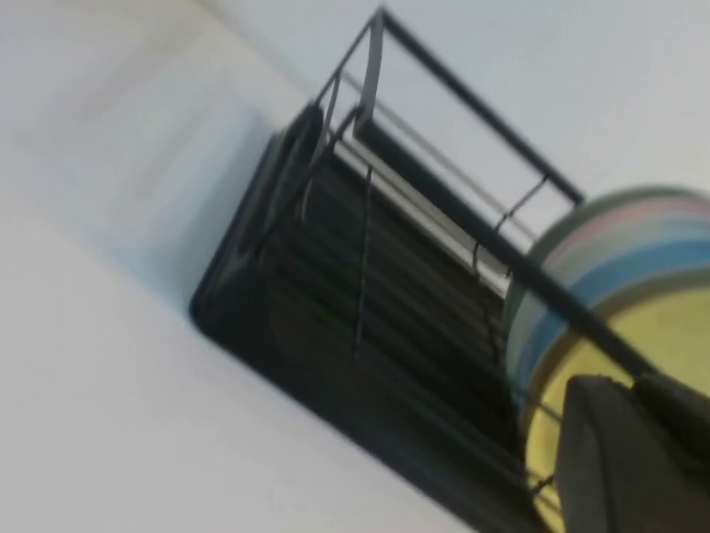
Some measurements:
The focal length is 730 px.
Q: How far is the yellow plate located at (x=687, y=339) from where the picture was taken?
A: About 40.5cm.
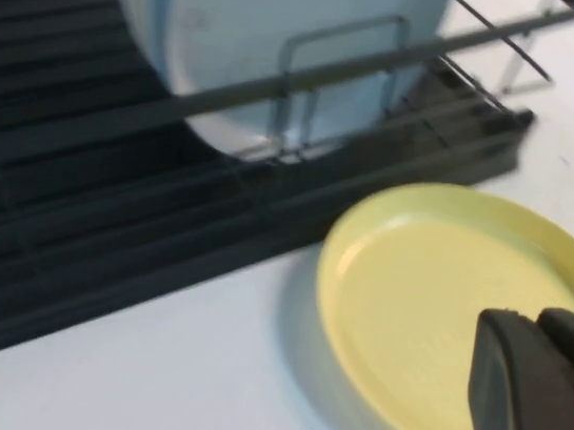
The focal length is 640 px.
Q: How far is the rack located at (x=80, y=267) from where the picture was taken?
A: About 35.6cm.
